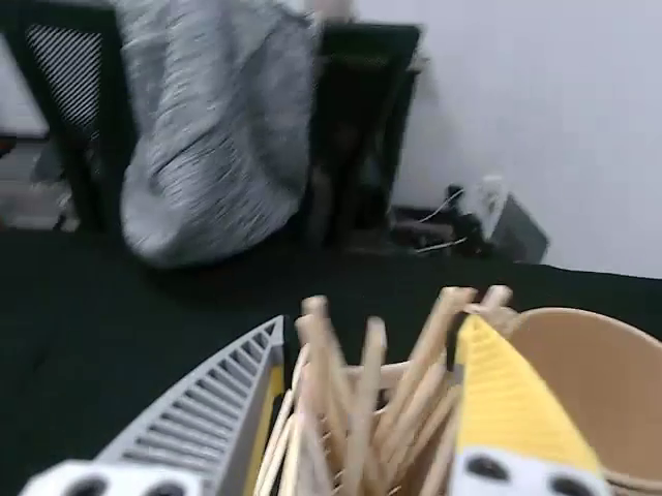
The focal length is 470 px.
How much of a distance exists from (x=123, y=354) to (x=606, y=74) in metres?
1.187

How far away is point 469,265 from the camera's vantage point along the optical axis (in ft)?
1.835

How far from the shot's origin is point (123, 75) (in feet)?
1.564

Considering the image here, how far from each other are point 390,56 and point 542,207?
0.983 meters

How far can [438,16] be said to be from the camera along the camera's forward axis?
63.57 inches

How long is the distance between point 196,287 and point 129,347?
0.093m

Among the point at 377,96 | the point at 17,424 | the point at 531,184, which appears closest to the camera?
the point at 17,424

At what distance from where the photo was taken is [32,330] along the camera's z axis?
1.290 ft

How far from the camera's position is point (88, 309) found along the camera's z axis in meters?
0.421

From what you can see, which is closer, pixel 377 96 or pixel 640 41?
pixel 377 96

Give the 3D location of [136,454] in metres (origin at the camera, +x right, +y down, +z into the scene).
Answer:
(-0.033, 0.035, 0.079)

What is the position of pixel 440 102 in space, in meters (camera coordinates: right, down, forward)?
(0.411, -0.543, 1.749)

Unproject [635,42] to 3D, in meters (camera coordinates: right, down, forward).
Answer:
(0.658, -0.442, 1.002)

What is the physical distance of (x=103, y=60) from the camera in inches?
18.43

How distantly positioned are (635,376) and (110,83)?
0.510m

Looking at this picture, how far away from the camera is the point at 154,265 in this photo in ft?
1.592

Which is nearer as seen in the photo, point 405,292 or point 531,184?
point 405,292

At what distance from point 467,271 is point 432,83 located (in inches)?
53.22

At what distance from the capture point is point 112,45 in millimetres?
455

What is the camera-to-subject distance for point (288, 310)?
1.491 ft

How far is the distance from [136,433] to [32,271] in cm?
45.3

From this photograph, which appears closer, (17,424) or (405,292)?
(17,424)

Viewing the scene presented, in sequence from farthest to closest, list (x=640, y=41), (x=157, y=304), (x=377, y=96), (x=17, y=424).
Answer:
(x=640, y=41)
(x=377, y=96)
(x=157, y=304)
(x=17, y=424)
